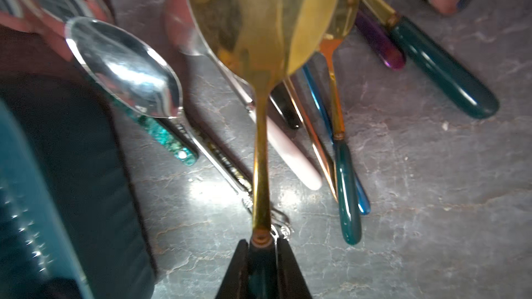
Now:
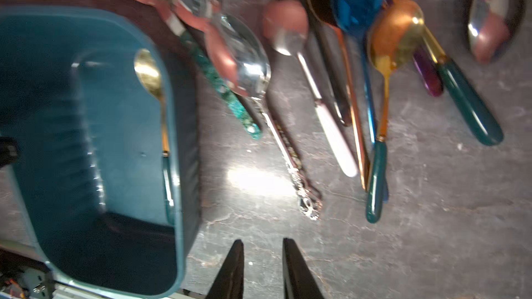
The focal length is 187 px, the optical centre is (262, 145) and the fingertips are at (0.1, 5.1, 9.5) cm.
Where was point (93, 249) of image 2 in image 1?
out of view
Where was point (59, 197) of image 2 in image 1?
out of view
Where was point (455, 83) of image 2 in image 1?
[417, 47]
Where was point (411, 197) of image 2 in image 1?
[399, 201]
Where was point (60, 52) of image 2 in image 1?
out of view
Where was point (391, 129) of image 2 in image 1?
[353, 121]
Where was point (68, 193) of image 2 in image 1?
out of view
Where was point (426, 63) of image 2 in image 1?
[373, 29]
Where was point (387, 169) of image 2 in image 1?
[359, 172]
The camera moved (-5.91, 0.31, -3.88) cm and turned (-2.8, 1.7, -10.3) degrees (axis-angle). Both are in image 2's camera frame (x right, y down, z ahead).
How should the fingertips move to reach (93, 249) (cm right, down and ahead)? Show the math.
Match in image 1: out of view, so can't triangulate
Depth by eye ≈ 22.2 cm
Right of the camera ≈ -20.0 cm
Down from the camera ≈ 11.6 cm
Offset = (right, down, depth) - fingertips = (-20.0, 11.6, 22.2) - (0.1, 5.1, 9.5) = (-20.1, 6.5, 12.7) cm
If I closed now, would that point be between the fingertips? no
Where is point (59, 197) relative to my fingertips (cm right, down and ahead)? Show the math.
Match in image 1: out of view, so can't triangulate
Depth by eye ≈ 19.9 cm
Right of the camera ≈ -21.6 cm
Down from the camera ≈ 5.3 cm
Offset = (right, down, depth) - fingertips = (-21.6, 5.3, 19.9) - (0.1, 5.1, 9.5) = (-21.7, 0.2, 10.4) cm
If I closed now, would that point be between the fingertips? no
